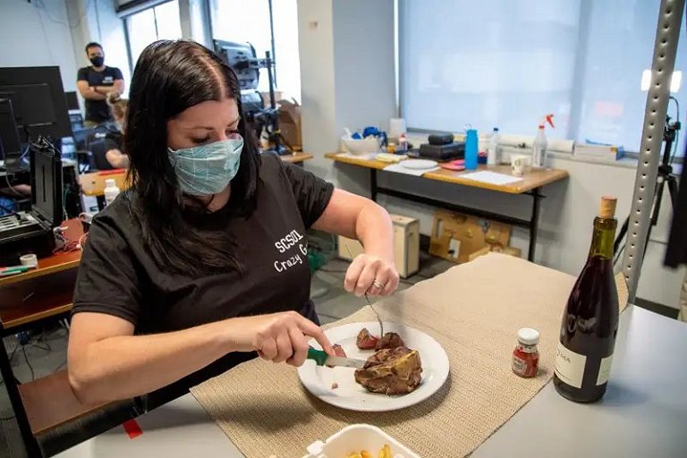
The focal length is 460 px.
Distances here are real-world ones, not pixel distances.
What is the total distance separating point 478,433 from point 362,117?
3114mm

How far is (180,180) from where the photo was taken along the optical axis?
3.31ft

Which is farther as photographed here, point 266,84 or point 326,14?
point 266,84

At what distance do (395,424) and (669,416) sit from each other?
44 centimetres

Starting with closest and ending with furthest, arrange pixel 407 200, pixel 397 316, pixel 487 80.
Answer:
pixel 397 316, pixel 487 80, pixel 407 200

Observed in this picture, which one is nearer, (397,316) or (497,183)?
(397,316)

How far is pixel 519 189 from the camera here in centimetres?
239

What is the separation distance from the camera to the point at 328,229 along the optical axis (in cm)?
135

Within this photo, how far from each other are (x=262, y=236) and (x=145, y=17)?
22.2 feet

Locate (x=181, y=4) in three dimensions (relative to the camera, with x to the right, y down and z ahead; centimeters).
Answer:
(-192, -266, 542)

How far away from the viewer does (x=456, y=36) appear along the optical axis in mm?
3207

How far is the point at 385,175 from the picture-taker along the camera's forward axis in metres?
3.81

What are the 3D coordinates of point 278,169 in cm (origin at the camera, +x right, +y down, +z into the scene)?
(-17, -16, 124)

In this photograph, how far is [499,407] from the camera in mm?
755

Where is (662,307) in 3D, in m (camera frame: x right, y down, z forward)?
(1.75, 0.43, 2.51)

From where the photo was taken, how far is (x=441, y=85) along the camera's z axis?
11.1 feet

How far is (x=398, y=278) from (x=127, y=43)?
754 centimetres

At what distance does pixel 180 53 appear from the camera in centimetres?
95

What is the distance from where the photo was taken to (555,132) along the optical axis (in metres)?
2.82

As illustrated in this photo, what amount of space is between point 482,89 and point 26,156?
289 centimetres

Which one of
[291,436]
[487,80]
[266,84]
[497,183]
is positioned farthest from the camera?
[266,84]

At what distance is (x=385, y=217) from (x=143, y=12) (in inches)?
264

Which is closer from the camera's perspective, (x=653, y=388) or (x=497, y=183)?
(x=653, y=388)
